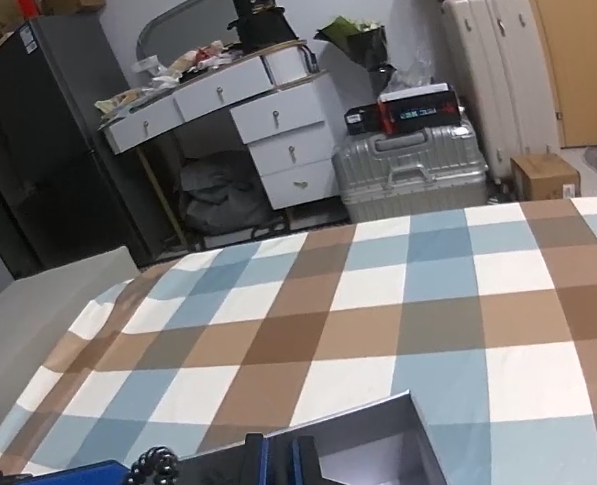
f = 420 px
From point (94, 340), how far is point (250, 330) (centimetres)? About 23.0 centimetres.
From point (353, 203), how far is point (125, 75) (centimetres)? About 151.2 centimetres.
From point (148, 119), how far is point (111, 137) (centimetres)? About 26.4 centimetres.
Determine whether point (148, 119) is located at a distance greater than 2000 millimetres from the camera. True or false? False.
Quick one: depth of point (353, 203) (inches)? About 53.9 inches.
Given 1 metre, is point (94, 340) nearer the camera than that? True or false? True.
